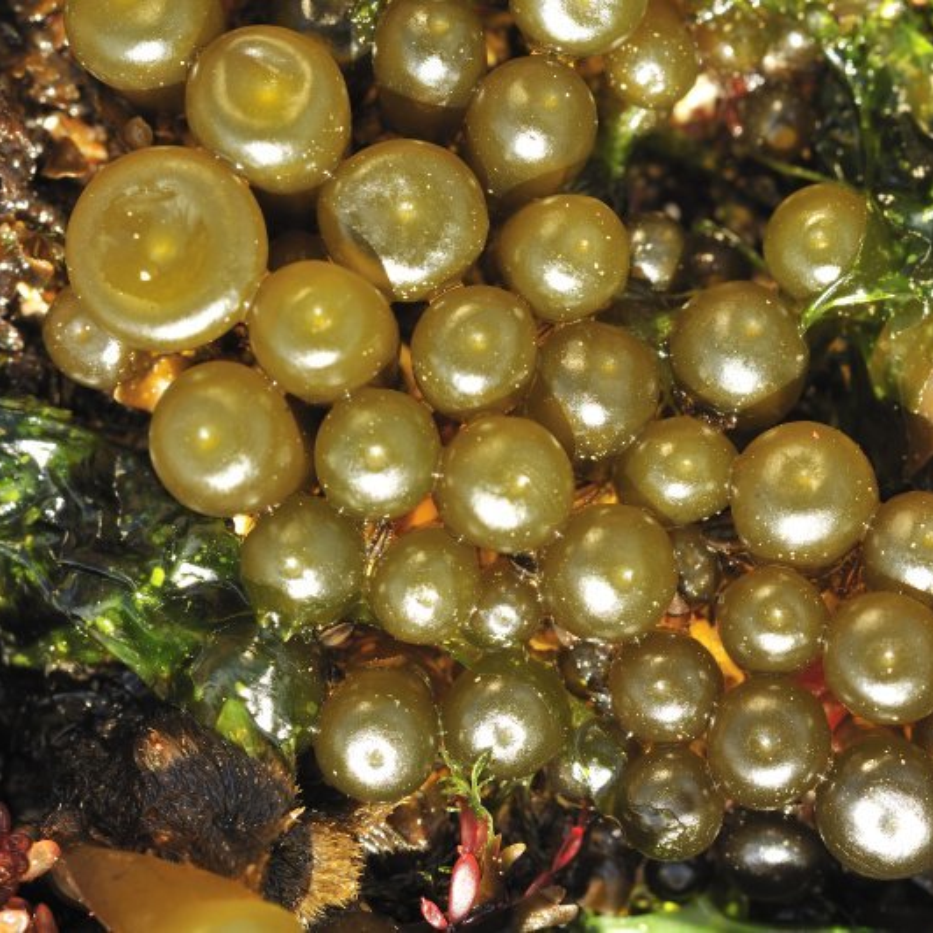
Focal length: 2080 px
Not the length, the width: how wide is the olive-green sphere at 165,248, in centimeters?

1.5 cm.

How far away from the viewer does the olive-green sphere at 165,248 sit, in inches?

5.9 in.

